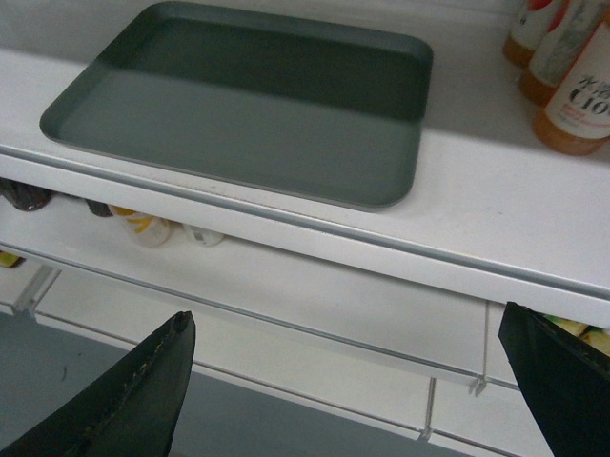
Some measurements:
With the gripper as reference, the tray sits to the left.
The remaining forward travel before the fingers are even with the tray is 31.9cm.
